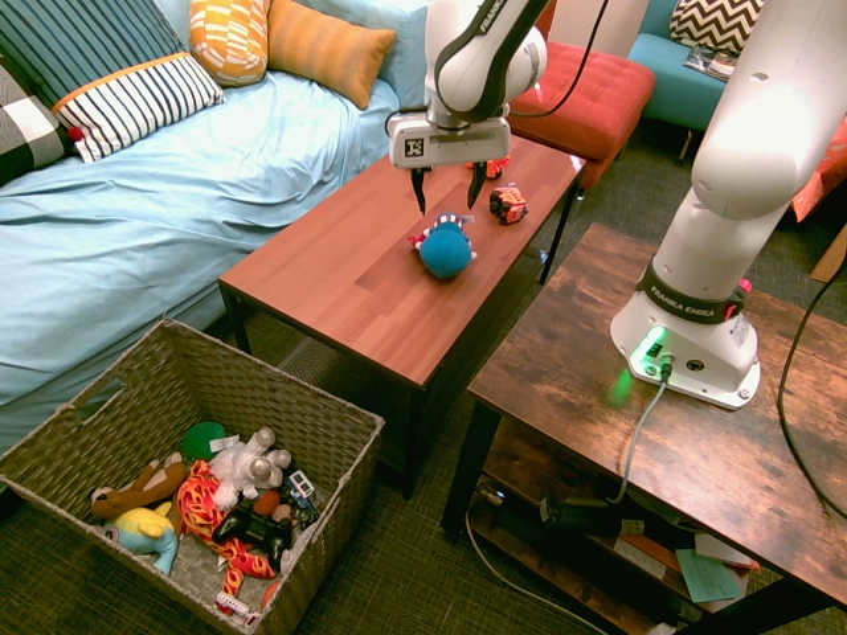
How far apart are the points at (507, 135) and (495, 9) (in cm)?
27.4
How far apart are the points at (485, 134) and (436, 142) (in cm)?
8.1
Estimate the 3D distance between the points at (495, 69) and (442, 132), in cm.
21.0
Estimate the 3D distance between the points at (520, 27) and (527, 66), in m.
0.101
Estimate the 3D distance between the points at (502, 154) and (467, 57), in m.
0.264
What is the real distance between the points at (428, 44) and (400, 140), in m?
0.143
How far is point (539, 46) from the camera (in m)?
0.685
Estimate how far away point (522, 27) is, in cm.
57.4
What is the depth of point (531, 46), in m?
0.673
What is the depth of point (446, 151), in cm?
84.2
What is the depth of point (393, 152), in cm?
82.7
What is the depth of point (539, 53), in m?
0.686
